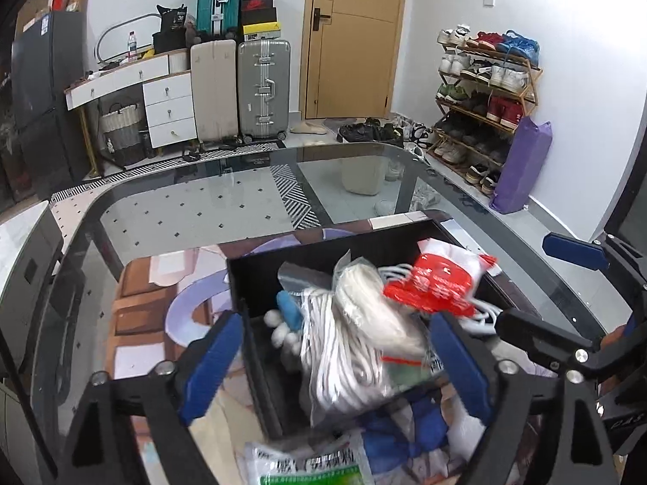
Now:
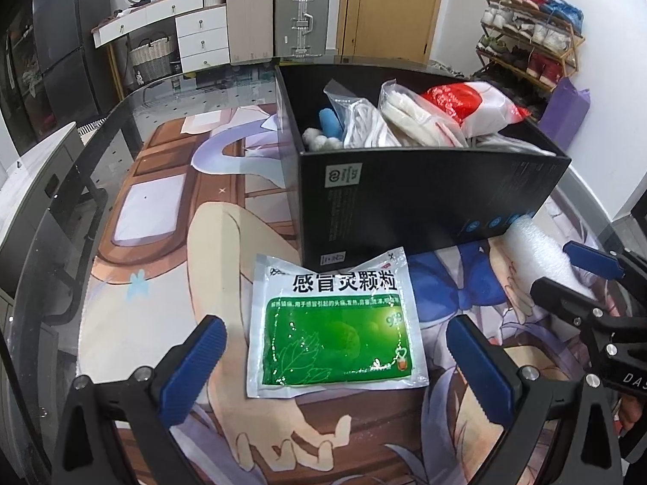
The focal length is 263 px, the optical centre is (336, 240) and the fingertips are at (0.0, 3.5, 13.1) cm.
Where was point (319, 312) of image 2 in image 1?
out of view
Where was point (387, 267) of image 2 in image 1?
[347, 445]
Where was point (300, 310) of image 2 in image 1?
[285, 484]
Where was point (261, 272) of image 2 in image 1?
[251, 454]
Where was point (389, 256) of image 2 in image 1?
[348, 435]
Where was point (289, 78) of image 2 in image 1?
[240, 271]
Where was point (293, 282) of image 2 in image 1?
[276, 465]
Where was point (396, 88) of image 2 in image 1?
[350, 269]
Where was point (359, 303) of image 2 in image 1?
[327, 476]
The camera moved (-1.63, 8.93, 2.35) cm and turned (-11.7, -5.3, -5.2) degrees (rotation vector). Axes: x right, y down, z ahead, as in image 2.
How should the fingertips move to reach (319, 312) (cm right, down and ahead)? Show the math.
In image 1: out of view, so can't triangulate
Depth ≈ 11.3 cm
Right of the camera = (x - centre x) · depth / focal length = (319 - 336) · 11.3 / 263 = -0.7 cm
Down from the camera = (y - centre y) · depth / focal length = (312 - 240) · 11.3 / 263 = 3.1 cm
From the fingertips = (right, down, depth) - fingertips = (-0.7, 3.1, 11.3) - (0.0, 3.5, 13.1) = (-0.7, -0.4, -1.8) cm
Between the fingers? yes
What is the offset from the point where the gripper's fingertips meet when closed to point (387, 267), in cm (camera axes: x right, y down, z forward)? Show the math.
In image 1: (347, 445)
Lens distortion: too large to triangulate
Depth ≈ 13.0 cm
Right of the camera = (x - centre x) · depth / focal length = (387 - 336) · 13.0 / 263 = 2.5 cm
Down from the camera = (y - centre y) · depth / focal length = (267 - 240) · 13.0 / 263 = 1.3 cm
From the fingertips = (right, down, depth) - fingertips = (2.5, 1.3, 13.0) - (0.0, 3.5, 13.1) = (2.5, -2.2, -0.1) cm
Between the fingers? no
